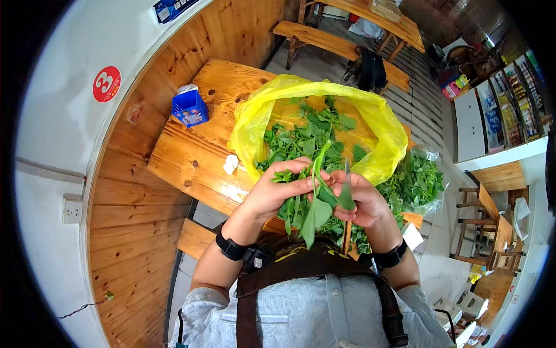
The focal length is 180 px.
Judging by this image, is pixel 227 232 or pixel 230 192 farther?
pixel 230 192

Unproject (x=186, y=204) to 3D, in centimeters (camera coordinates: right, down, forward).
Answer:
(-69.2, 22.3, 106.3)

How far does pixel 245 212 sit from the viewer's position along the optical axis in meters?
0.272

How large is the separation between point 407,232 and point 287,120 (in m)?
0.642

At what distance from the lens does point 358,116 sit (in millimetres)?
663

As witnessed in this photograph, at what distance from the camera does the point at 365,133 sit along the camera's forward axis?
65.6cm

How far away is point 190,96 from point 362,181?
1.980 feet

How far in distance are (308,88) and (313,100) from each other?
20.3cm

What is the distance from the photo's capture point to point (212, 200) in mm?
574

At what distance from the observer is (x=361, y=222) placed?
0.294 m

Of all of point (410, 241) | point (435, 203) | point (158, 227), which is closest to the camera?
point (435, 203)

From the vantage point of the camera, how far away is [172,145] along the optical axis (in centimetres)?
58.6

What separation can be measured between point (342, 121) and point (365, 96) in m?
0.190

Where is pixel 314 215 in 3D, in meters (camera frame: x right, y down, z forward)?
(0.035, 0.058, 0.233)

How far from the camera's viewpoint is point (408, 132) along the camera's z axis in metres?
1.003

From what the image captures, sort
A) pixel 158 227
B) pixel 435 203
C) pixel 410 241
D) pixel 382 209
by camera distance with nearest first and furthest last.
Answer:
pixel 382 209 → pixel 435 203 → pixel 410 241 → pixel 158 227

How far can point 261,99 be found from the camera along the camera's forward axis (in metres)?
0.482

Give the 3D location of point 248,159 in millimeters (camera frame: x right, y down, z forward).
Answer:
(-123, -38, 539)

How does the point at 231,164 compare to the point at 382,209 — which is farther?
the point at 231,164

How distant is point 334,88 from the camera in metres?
0.465

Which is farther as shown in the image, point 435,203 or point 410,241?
point 410,241

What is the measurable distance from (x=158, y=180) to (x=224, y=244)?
0.740 metres

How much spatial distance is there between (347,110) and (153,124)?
0.774m
